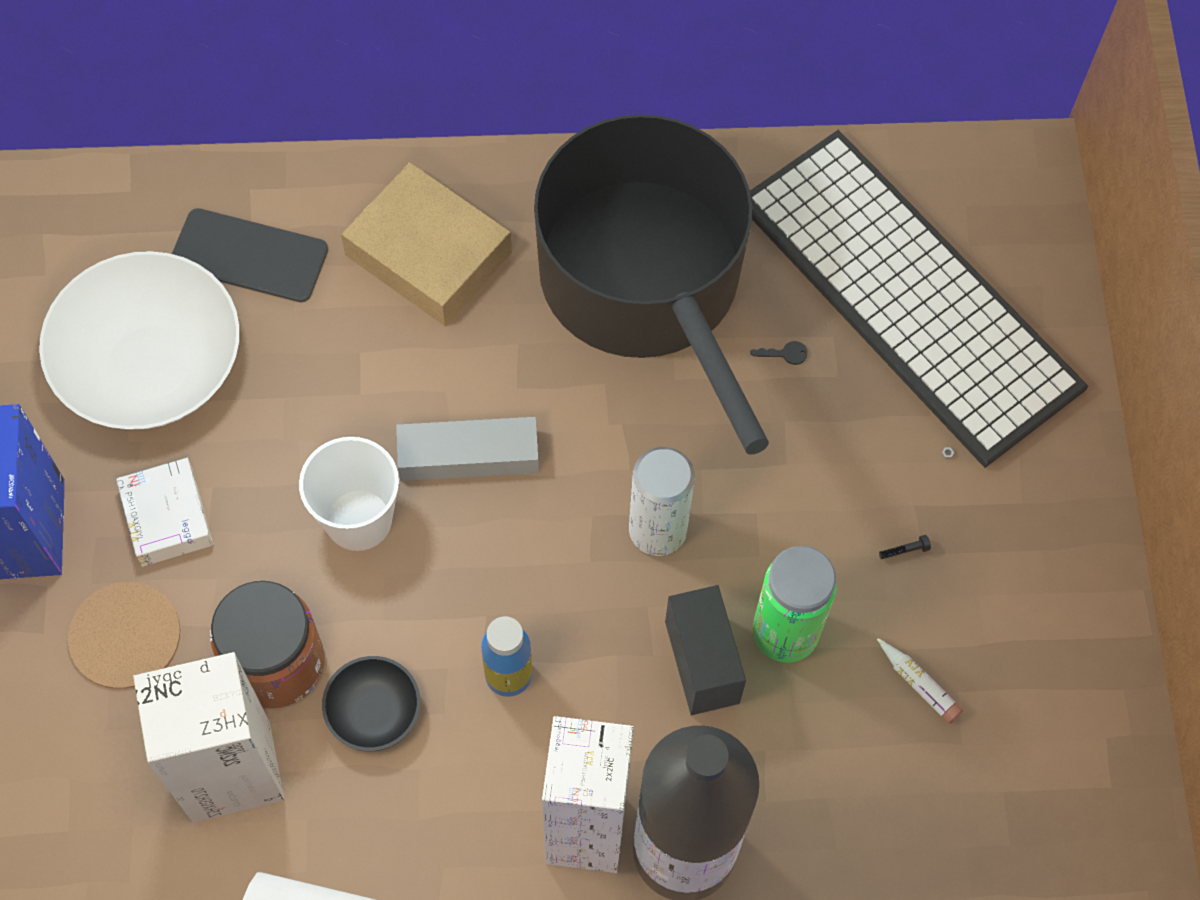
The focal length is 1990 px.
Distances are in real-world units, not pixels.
* **the point at column 506, row 639–the point at column 502, row 276 distance:** 42 centimeters
* **the block at column 467, row 448–the bottle at column 693, row 811 distance:** 49 centimeters
* **the box at column 586, row 793–the bolt at column 907, row 548 distance:** 46 centimeters
* **the point at column 262, row 667–the point at column 722, row 226 distance:** 63 centimeters
* **the point at column 867, row 132–the point at column 556, row 603 distance:** 59 centimeters
